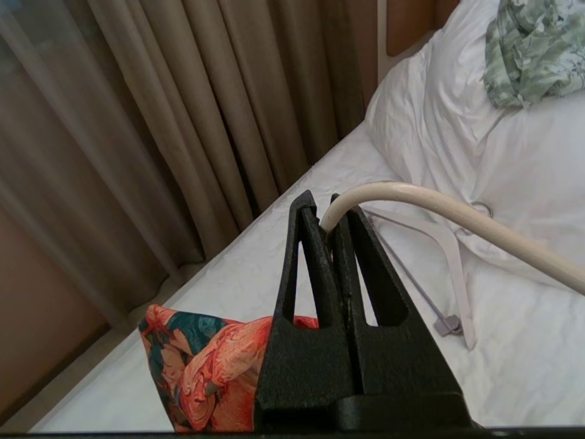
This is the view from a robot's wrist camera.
What's the camera depth reading for the spot at pixel (278, 224)? (in cm) 112
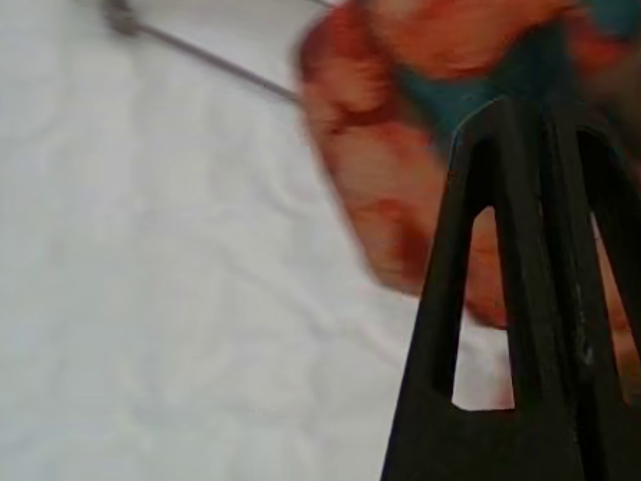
What's the camera depth reading for the spot at pixel (254, 79)? (in cm) 91
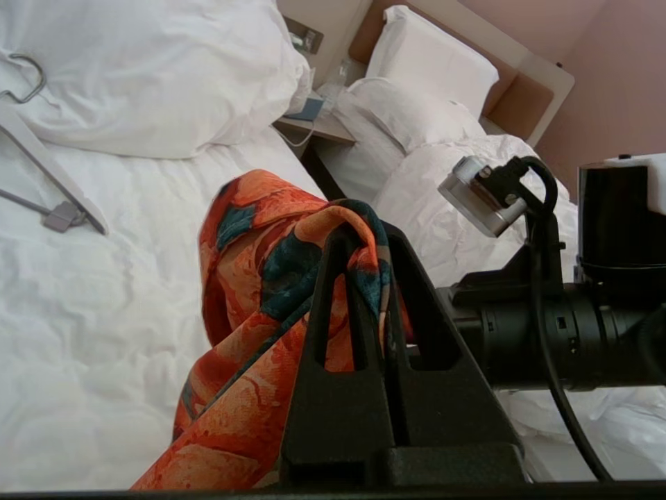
What's the camera depth reading for the big white pillow located at (158, 76)? (in cm) 80
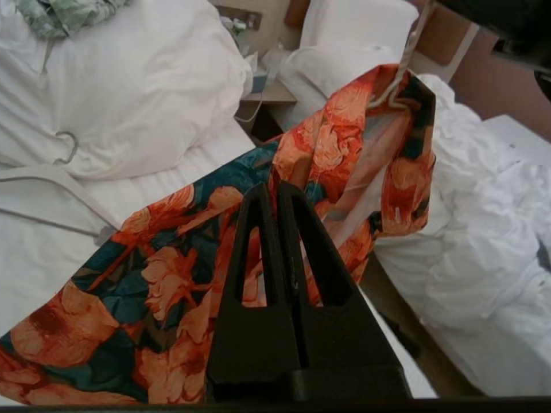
What's the camera depth reading for the spot at pixel (320, 22)? (in cm) 173
